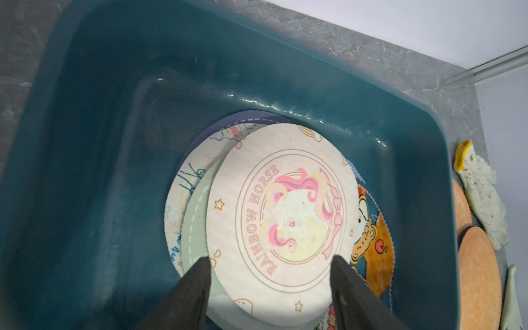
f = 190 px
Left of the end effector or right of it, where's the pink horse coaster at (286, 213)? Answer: Right.
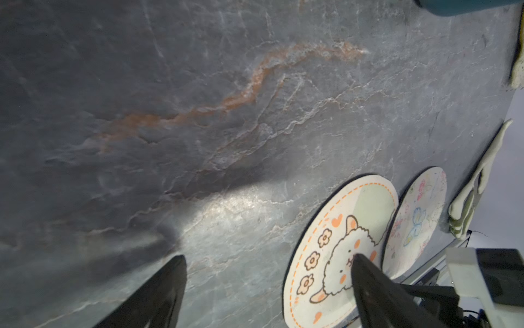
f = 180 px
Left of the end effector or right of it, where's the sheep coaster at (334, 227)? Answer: Right.
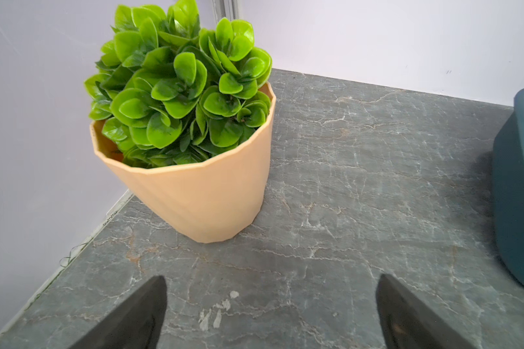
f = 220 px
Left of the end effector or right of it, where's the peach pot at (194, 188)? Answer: Left.
